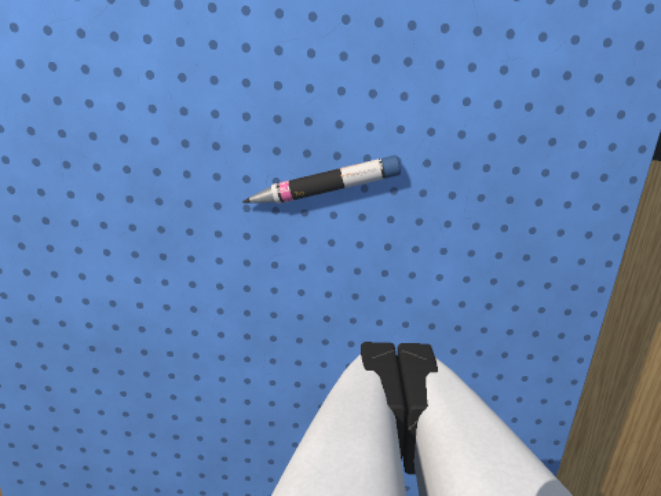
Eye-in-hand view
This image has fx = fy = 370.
**Report the point-to-point distance between the spot at pixel (181, 3) and the marker at (329, 181).**
16.5cm.

**Report the point-to-point distance between the spot at pixel (159, 188) and the spot at pixel (357, 192).**
16.4cm.

**Report the point-to-point distance between the spot at pixel (311, 155) and the spot at pixel (566, 314).**
26.8cm.

**Report the point-to-point distance between the spot at pixel (236, 221) and the spot at pixel (65, 299).**
17.7cm.

**What's the camera's distance to the marker at (329, 181)?**
29.0cm.

